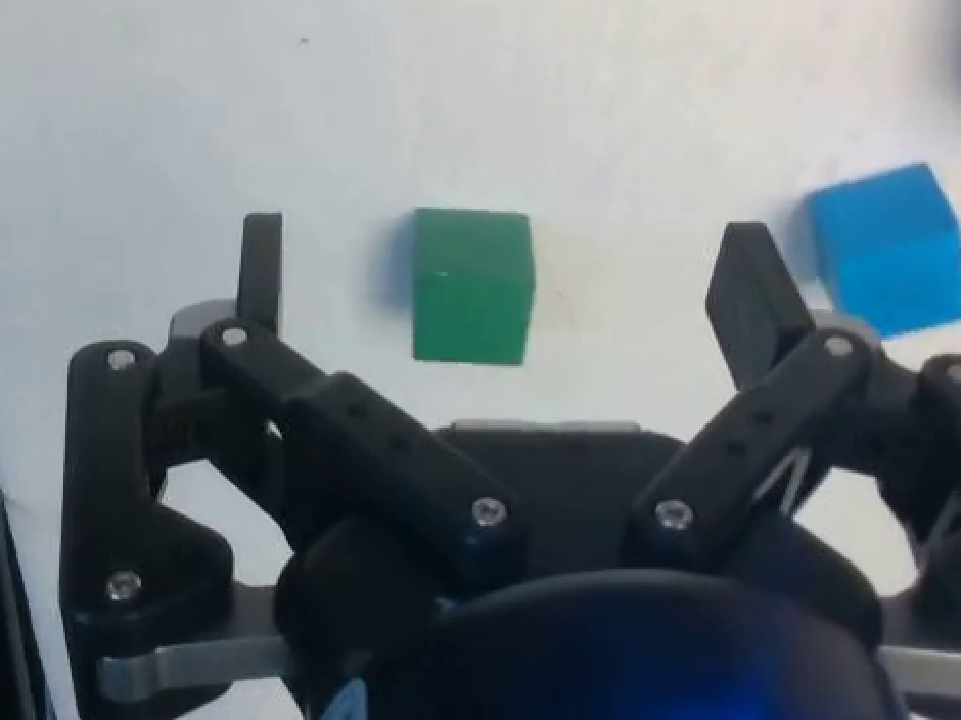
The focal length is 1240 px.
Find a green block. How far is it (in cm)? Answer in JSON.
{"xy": [473, 287], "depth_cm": 52.2}
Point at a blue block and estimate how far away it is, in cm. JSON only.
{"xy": [886, 228], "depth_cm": 50.8}
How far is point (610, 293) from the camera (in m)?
0.582
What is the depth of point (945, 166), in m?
0.529
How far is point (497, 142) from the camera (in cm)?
53.3
